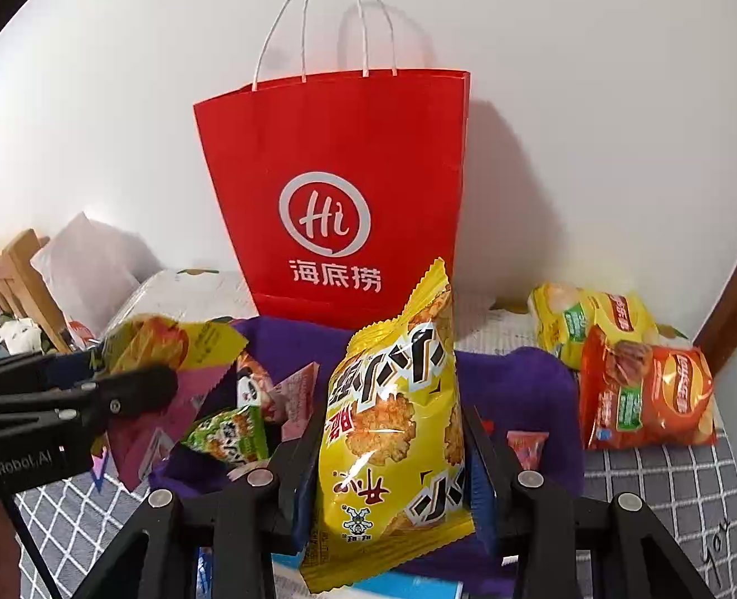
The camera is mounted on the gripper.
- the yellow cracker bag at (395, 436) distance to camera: 78 millimetres
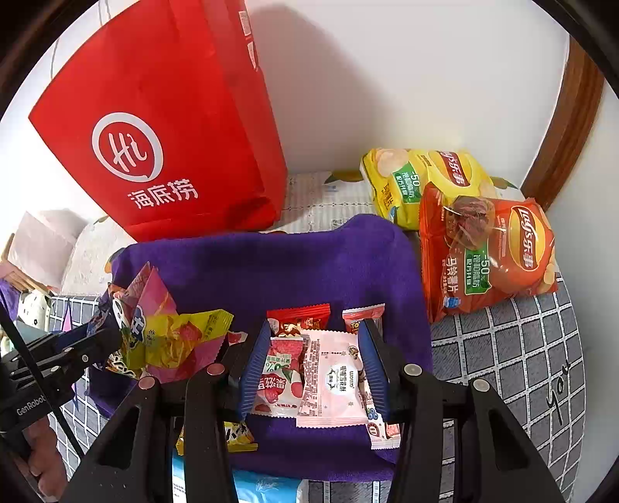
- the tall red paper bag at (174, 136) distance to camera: 143 millimetres
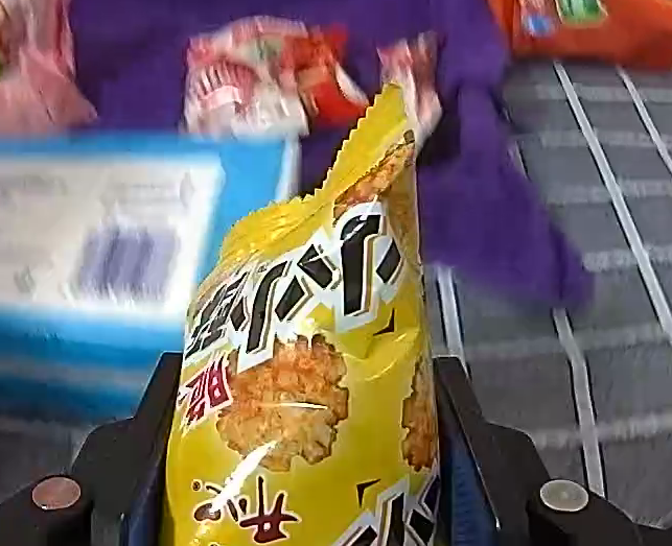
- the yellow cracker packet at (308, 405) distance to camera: 83 millimetres
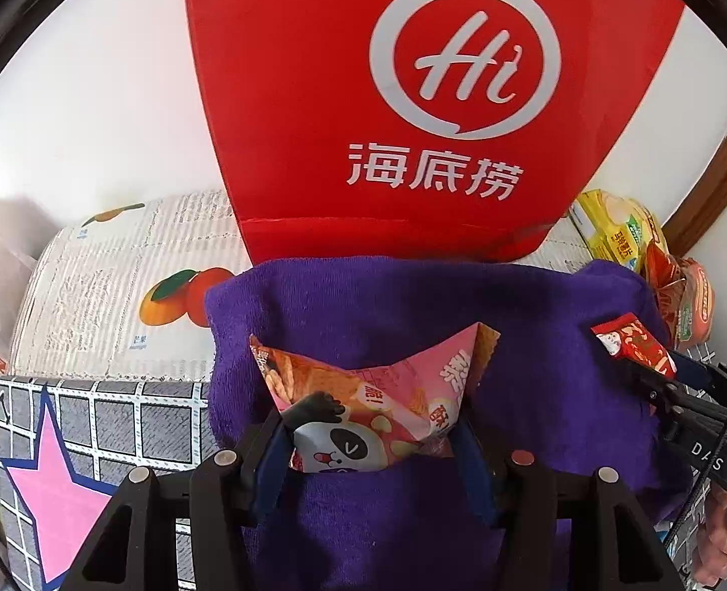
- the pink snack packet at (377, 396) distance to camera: 89 millimetres
